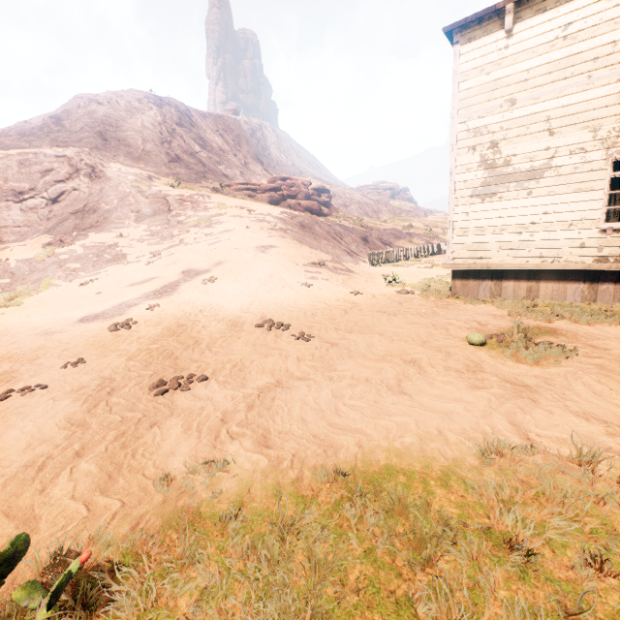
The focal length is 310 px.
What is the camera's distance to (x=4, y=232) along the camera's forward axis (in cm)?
2138

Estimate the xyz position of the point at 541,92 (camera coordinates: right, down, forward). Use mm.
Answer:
(5459, -5138, 7324)

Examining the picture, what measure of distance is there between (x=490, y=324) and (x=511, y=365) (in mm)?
2331

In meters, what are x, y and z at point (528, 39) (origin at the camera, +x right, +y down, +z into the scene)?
(5.13, -6.36, 7.28)

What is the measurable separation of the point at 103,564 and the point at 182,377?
2.86 metres

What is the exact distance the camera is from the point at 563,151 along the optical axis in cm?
730

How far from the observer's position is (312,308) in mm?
8891

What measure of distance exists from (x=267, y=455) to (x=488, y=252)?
8.44 meters

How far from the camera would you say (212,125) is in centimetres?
5547

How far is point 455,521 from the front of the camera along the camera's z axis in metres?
2.16

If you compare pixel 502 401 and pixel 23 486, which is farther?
pixel 502 401

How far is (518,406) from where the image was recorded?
3562 mm

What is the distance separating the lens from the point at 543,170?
7.59 metres

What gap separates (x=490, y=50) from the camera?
775cm

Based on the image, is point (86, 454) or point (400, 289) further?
point (400, 289)

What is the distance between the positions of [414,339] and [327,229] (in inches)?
809

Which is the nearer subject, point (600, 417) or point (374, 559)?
point (374, 559)

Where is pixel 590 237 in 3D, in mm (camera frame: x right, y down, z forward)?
(6619, -1703, 7316)

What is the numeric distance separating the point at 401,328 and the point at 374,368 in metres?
2.21

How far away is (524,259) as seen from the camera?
323 inches

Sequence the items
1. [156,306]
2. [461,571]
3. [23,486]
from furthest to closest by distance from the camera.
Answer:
[156,306] → [23,486] → [461,571]

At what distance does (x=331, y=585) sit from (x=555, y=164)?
9.55m

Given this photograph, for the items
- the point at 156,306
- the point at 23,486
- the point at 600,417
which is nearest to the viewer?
the point at 23,486
